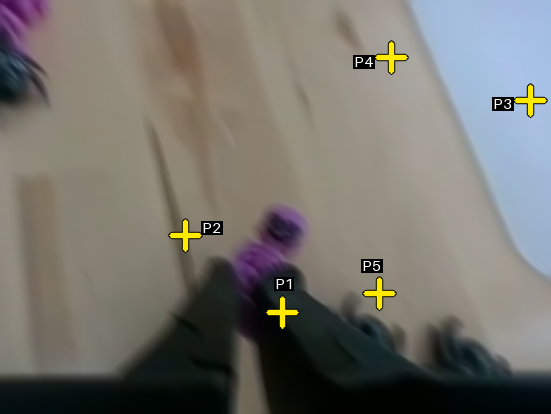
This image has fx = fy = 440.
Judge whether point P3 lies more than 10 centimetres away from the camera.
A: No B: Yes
B
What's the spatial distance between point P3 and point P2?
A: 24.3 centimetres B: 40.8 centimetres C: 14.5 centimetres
C
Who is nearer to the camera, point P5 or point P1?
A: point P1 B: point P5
A
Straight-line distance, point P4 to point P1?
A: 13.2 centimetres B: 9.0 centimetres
A
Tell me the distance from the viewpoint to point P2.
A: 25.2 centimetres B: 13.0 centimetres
B
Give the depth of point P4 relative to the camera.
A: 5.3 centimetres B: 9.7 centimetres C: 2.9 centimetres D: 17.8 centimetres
D
